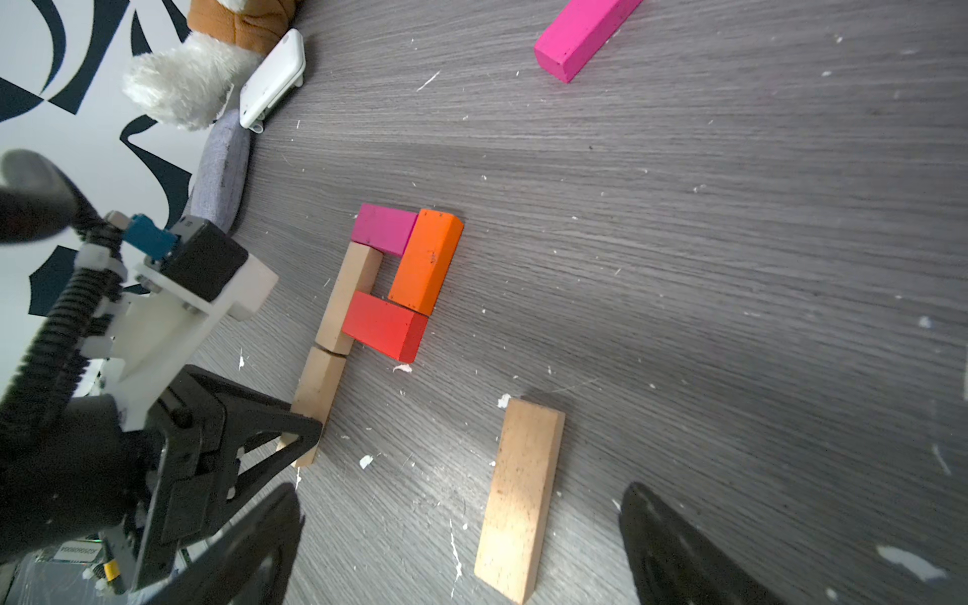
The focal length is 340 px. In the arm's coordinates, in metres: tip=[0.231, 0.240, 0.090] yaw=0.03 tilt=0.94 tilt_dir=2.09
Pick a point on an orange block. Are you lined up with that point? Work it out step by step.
Orange block: at (438, 228)
Spot straight below the gripper: (547, 474)
Gap right in the picture ≈ -0.058 m
Gap up in the picture ≈ 0.127 m
Picture right, in the arm's axes = (cos(yaw), sin(yaw)) = (cos(0.03), sin(0.03)) = (1.000, 0.030)
Picture up, in the arm's axes = (-sin(yaw), cos(yaw)) = (-0.030, 1.000)
Move = gap right · picture right + gap up · picture up = -0.058 · (1.000, 0.030) + 0.127 · (-0.030, 1.000) = (-0.062, 0.125) m
Goal = tip + move = (0.231, 0.240) + (-0.062, 0.125) = (0.169, 0.365) m
Length of the move = √((-0.062)² + 0.125²) = 0.140 m
Lined up (within 0.02 m)? 0.140 ≥ 0.02, so no
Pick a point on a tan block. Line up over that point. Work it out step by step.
Tan block: at (516, 515)
Spot straight below the gripper: (547, 474)
Gap right in the picture ≈ -0.015 m
Gap up in the picture ≈ -0.017 m
Picture right, in the arm's axes = (cos(yaw), sin(yaw)) = (cos(0.03), sin(0.03)) = (1.000, 0.030)
Picture up, in the arm's axes = (-sin(yaw), cos(yaw)) = (-0.030, 1.000)
Move = gap right · picture right + gap up · picture up = -0.015 · (1.000, 0.030) + (-0.017) · (-0.030, 1.000) = (-0.014, -0.017) m
Goal = tip + move = (0.231, 0.240) + (-0.014, -0.017) = (0.217, 0.223) m
Length of the move = √((-0.014)² + (-0.017)²) = 0.022 m
Lined up before moving (within 0.02 m)? 0.022 ≥ 0.02, so no
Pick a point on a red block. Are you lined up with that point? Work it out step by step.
Red block: at (381, 324)
Spot straight below the gripper: (547, 474)
Gap right in the picture ≈ -0.103 m
Gap up in the picture ≈ 0.076 m
Picture right, in the arm's axes = (cos(yaw), sin(yaw)) = (cos(0.03), sin(0.03)) = (1.000, 0.030)
Picture up, in the arm's axes = (-sin(yaw), cos(yaw)) = (-0.030, 1.000)
Move = gap right · picture right + gap up · picture up = -0.103 · (1.000, 0.030) + 0.076 · (-0.030, 1.000) = (-0.105, 0.073) m
Goal = tip + move = (0.231, 0.240) + (-0.105, 0.073) = (0.126, 0.313) m
Length of the move = √((-0.105)² + 0.073²) = 0.128 m
Lined up (within 0.02 m)? 0.128 ≥ 0.02, so no
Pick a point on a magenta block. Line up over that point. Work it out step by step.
Magenta block: at (384, 225)
Spot straight below the gripper: (547, 474)
Gap right in the picture ≈ -0.105 m
Gap up in the picture ≈ 0.143 m
Picture right, in the arm's axes = (cos(yaw), sin(yaw)) = (cos(0.03), sin(0.03)) = (1.000, 0.030)
Picture up, in the arm's axes = (-sin(yaw), cos(yaw)) = (-0.030, 1.000)
Move = gap right · picture right + gap up · picture up = -0.105 · (1.000, 0.030) + 0.143 · (-0.030, 1.000) = (-0.109, 0.140) m
Goal = tip + move = (0.231, 0.240) + (-0.109, 0.140) = (0.122, 0.380) m
Length of the move = √((-0.109)² + 0.140²) = 0.177 m
Lined up before moving (within 0.02 m)? 0.177 ≥ 0.02, so no
